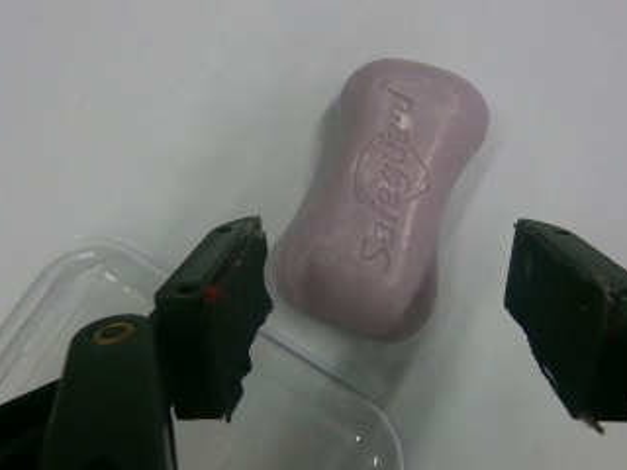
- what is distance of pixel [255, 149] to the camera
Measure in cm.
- About 16.8 centimeters.
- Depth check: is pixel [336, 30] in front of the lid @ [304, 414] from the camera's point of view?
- Nope.
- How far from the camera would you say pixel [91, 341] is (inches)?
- About 2.7 inches.
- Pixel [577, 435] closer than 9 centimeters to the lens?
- Nope.
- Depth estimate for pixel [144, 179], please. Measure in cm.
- About 17.0 centimeters.
